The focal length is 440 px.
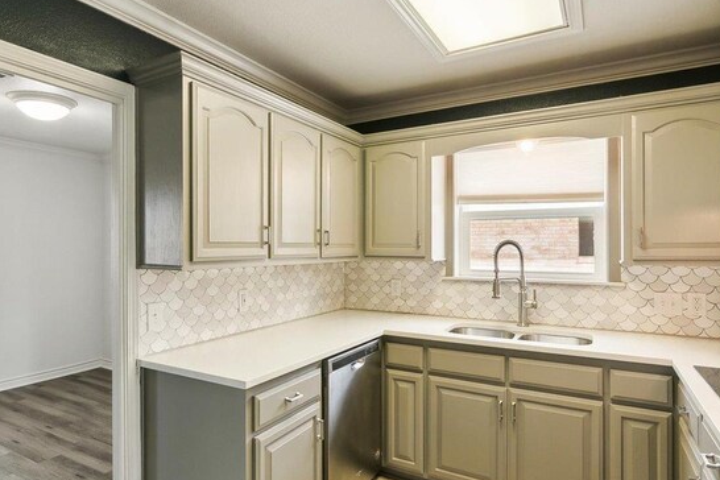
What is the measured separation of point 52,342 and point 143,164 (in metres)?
3.85

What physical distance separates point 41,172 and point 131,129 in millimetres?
3521

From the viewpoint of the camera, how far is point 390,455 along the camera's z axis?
2.67m

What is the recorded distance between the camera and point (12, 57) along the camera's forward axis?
5.10 ft

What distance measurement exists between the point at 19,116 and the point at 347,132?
292 cm

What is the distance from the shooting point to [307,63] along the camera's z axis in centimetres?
267

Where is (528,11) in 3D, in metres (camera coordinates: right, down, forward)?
(0.77, -1.05, 2.09)

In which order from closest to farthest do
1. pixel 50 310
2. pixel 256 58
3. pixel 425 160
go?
pixel 256 58 → pixel 425 160 → pixel 50 310

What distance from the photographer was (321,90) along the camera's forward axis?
3.12 meters

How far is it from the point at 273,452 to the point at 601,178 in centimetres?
248

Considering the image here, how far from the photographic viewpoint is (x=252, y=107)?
2.20m

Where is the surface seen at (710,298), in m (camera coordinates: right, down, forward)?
(1.90, 0.32, 2.52)

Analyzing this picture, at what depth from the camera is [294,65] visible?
2676 mm

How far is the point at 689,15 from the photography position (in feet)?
7.18

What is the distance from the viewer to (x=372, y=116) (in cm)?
349

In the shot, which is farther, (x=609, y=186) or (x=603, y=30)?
(x=609, y=186)

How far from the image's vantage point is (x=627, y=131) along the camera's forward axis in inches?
97.5

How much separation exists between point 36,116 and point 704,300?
4.36m

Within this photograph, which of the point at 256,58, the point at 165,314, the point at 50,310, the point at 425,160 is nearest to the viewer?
the point at 165,314

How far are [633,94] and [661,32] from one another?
1.26ft

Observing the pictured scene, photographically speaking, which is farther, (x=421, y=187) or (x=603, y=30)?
(x=421, y=187)

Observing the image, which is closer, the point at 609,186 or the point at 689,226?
the point at 689,226

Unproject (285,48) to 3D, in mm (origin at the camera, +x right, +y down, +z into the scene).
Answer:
(-415, -1061, 2442)
